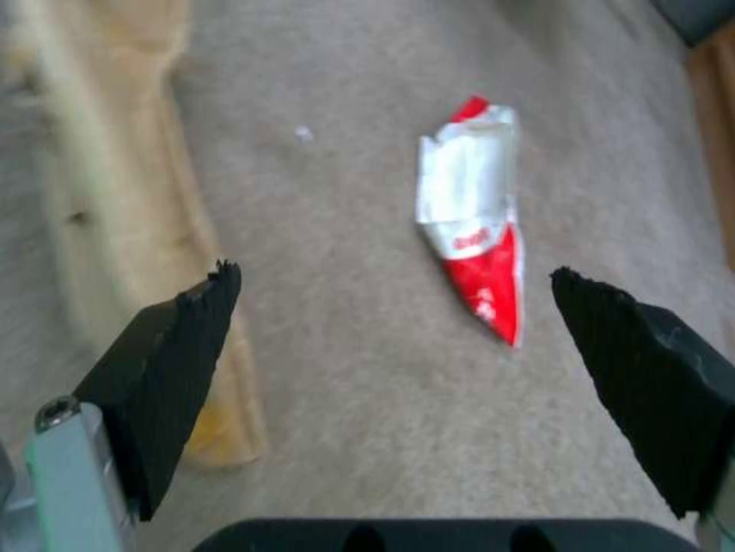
Operator: please estimate depth for the spot at pixel (183,204)
Measure in cm.
Robot: 16.2
Operator: Find the distance between the spot at pixel (187,346) and the camera. Measure in cm.
Robot: 8.8
Operator: How far is the spot at pixel (710,256) located from the spot at pixel (539,112), in cm?
Robot: 43.5
Operator: Check whether the spot at pixel (710,256) lies at a greater depth than the spot at pixel (539,112).
Robot: Yes.
Operator: Find the depth of the spot at pixel (275,112). Measure in cm.
Robot: 26.0
Operator: In terms of distance to the camera, which is greater: the spot at pixel (276,340) or the spot at pixel (203,300)?
Robot: spot at pixel (276,340)
